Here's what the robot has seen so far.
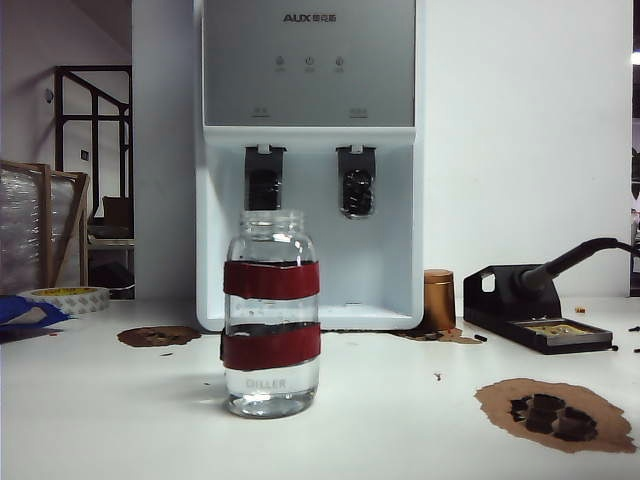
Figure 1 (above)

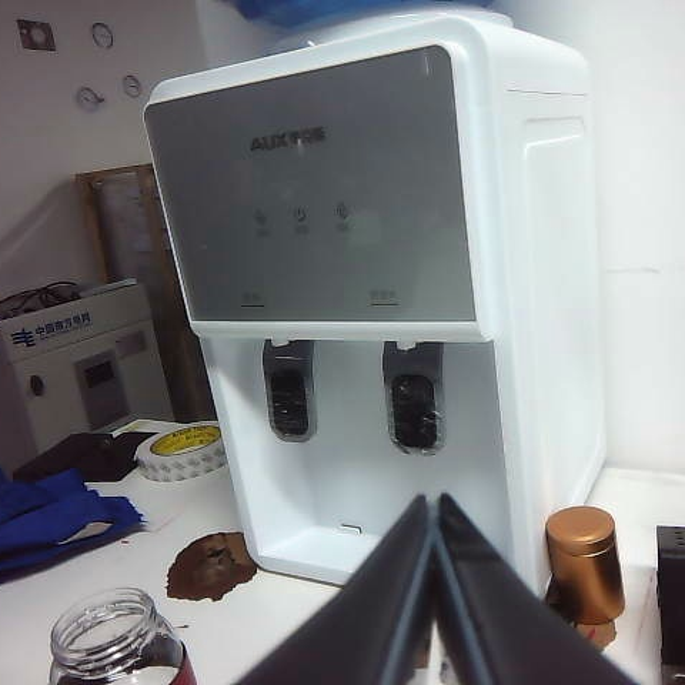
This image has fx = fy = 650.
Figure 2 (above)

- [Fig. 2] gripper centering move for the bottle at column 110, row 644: 134 mm to the left and 189 mm down
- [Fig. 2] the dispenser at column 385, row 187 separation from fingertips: 296 mm
